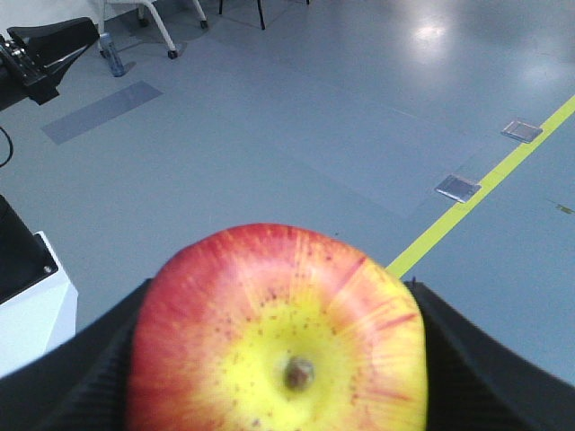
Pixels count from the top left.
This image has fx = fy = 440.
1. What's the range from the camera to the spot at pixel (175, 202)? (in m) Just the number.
1.80
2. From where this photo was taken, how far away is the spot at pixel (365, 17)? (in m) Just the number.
2.92
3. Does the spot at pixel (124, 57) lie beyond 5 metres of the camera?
No.
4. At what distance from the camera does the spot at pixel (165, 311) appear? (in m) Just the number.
0.09
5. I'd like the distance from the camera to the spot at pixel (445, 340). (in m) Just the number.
0.09
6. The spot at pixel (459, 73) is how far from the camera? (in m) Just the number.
2.25
